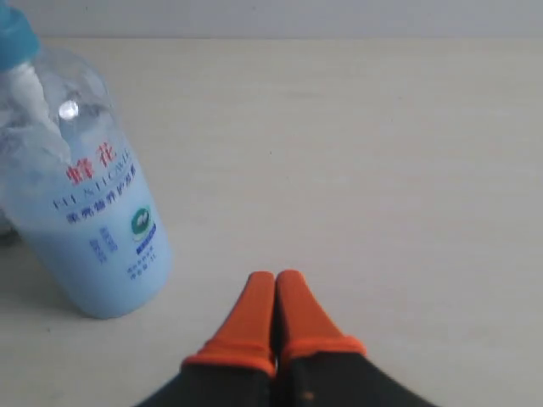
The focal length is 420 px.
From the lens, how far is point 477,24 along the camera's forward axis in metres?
0.56

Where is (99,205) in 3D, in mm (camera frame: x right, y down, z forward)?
(-101, 11, 251)

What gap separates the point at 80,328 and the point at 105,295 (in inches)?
1.86

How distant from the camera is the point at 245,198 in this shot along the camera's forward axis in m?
0.40

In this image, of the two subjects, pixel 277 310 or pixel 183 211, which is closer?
pixel 277 310

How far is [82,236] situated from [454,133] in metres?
0.37

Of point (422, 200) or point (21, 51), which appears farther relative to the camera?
point (422, 200)

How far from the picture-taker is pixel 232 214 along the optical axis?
39.1 cm

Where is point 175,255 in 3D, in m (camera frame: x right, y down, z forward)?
(-0.083, 0.060, 0.365)

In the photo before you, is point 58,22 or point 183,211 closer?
point 183,211

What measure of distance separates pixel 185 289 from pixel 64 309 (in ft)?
0.32

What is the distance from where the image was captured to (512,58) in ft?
1.76

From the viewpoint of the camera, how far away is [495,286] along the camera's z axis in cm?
32.8

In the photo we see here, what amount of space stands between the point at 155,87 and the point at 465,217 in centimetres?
39.4

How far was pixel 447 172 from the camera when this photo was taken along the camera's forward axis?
0.41 meters

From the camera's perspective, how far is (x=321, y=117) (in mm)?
480

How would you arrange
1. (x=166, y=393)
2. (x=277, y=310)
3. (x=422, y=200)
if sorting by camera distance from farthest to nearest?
(x=422, y=200), (x=277, y=310), (x=166, y=393)

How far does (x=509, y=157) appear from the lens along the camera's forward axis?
1.378 feet

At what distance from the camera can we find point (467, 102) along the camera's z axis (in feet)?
1.58

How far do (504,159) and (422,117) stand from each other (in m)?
0.10

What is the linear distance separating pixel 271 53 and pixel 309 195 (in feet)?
0.87

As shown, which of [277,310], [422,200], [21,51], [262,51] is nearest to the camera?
[277,310]

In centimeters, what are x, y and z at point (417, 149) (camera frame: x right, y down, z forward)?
(15.3, -3.9, 43.5)
